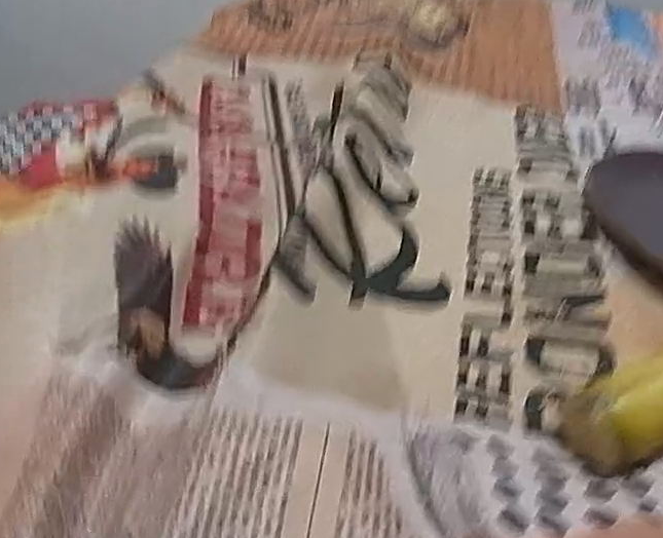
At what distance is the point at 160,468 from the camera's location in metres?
0.214

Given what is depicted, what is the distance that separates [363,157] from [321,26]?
0.734ft

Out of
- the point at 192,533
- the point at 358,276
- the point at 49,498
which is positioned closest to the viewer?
the point at 192,533

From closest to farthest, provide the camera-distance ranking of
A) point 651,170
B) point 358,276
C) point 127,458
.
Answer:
point 127,458, point 358,276, point 651,170

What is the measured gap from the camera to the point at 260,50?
51.4 cm

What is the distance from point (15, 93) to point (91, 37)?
0.246m

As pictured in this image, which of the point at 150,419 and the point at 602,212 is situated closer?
the point at 150,419

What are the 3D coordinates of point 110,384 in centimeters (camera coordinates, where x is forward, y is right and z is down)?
(25.1, -9.4, 4.5)

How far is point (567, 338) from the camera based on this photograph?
26.7cm

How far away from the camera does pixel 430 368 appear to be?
0.260m

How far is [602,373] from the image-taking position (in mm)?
250

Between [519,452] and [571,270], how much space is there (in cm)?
12.3

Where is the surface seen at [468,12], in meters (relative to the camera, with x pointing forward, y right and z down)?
(0.614, 0.134, -0.273)

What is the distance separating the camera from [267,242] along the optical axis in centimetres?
33.9

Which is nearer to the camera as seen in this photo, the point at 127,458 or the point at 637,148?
the point at 127,458

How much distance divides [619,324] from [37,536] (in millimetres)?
266

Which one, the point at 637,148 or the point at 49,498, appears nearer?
the point at 49,498

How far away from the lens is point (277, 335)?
25.8cm

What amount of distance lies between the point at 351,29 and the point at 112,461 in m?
0.425

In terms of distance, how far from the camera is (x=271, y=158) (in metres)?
0.399

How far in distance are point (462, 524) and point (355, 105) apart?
288 mm

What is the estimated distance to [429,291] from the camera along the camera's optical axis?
29.6cm

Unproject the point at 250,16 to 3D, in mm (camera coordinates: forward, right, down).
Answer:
(554, -79, -236)
